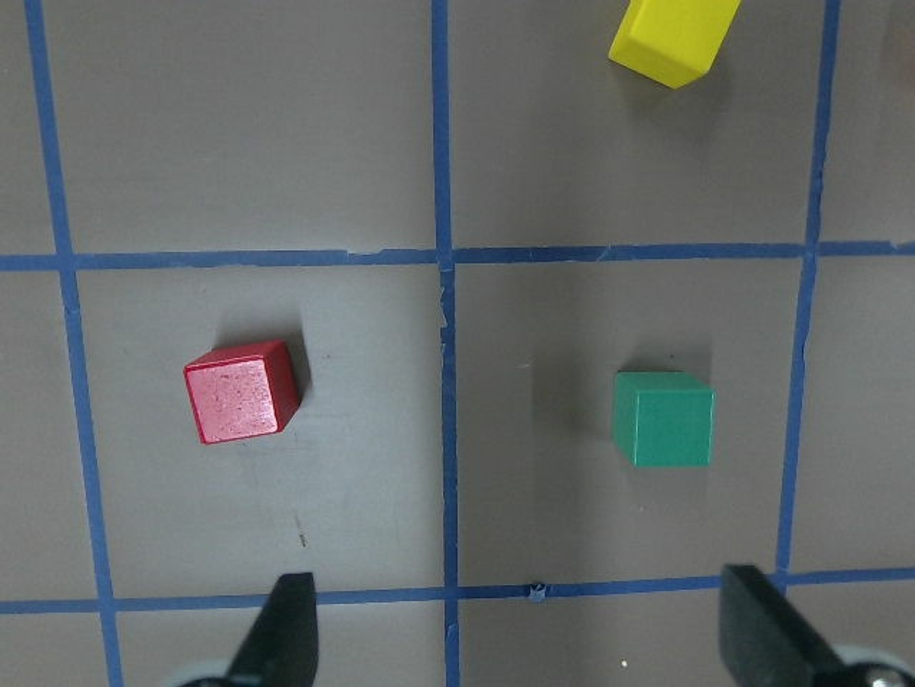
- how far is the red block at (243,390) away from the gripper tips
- about 0.267 meters
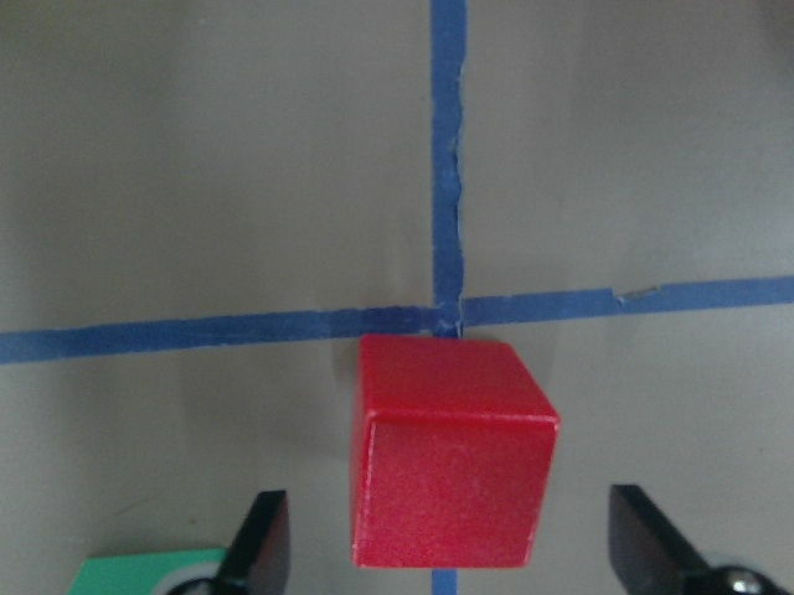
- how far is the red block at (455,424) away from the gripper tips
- about 0.032 meters
